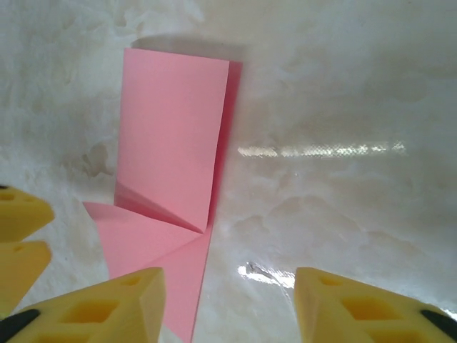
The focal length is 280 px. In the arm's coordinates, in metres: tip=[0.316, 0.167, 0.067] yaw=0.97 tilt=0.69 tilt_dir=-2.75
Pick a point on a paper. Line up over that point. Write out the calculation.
Paper: at (178, 98)
Going straight down, the gripper lands at: (294, 236)
Offset right in the image ≈ -0.074 m
Offset up in the image ≈ 0.075 m
Image right, in the arm's axes = (cos(yaw), sin(yaw)) = (cos(0.97), sin(0.97)) = (0.565, 0.825)
Image up, in the arm's axes = (-sin(yaw), cos(yaw)) = (-0.825, 0.565)
Move = offset right × image right + offset up × image up = -0.074 × (0.565, 0.825) + 0.075 × (-0.825, 0.565) = (-0.104, -0.019) m
New position = tip + move = (0.316, 0.167) + (-0.104, -0.019) = (0.212, 0.148) m
Distance to move = √((-0.104)² + (-0.019)²) = 0.106 m
Lined up before moving (within 0.02 m)? 0.106 ≥ 0.02, so no
